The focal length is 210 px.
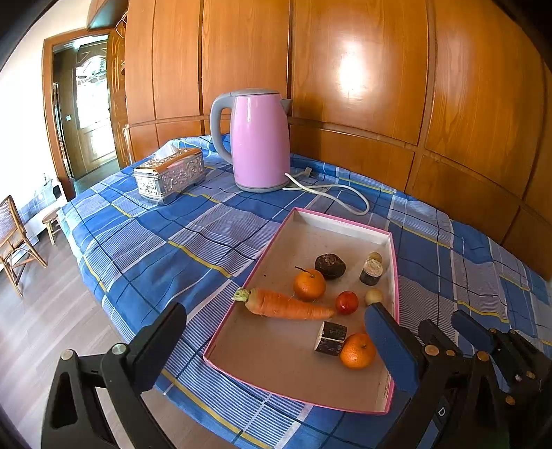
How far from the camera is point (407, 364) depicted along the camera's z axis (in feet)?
0.192

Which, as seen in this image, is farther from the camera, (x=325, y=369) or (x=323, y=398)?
(x=325, y=369)

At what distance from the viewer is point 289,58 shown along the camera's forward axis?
49.0 cm

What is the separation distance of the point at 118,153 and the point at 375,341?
3.021 meters

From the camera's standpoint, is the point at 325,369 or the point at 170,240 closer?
the point at 325,369

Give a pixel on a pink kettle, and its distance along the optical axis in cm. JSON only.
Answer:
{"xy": [257, 143], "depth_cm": 45.3}

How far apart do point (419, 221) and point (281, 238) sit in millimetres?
339

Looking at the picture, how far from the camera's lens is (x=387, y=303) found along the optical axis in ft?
0.821

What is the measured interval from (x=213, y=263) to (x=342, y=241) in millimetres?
221

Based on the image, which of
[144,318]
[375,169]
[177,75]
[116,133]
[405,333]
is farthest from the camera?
[116,133]

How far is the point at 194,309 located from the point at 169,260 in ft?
0.379

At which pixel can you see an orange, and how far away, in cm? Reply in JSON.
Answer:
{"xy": [357, 350], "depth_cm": 17.2}

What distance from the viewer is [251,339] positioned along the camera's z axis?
21.3 centimetres

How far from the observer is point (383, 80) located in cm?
40.3

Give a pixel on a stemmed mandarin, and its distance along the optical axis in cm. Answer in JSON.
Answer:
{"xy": [309, 284], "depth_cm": 24.7}

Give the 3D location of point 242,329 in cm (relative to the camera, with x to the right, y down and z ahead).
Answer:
(-3.8, 11.8, 22.1)

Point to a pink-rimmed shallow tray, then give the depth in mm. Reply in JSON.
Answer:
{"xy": [297, 220], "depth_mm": 397}

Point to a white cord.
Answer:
[335,198]

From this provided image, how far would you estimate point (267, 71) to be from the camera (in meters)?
0.541

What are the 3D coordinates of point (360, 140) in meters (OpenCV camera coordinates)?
(0.229, -0.233, 0.523)

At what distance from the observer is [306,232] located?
1.241 feet

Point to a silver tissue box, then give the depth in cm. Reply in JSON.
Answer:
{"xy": [170, 173], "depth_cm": 46.3}

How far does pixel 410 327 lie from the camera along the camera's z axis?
0.221m
